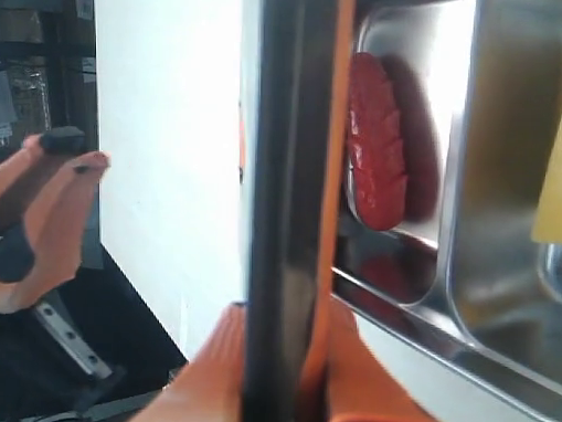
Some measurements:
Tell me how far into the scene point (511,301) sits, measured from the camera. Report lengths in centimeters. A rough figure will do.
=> Around 20 cm.
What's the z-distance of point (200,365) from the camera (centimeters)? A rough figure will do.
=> I'd estimate 9 cm.
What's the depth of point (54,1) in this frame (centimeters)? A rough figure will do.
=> 197 cm or so.
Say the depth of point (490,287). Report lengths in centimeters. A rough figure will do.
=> Point (490,287) sits about 20 cm away.
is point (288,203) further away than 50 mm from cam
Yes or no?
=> yes
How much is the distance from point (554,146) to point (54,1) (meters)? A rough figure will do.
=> I'd say 2.15 m.
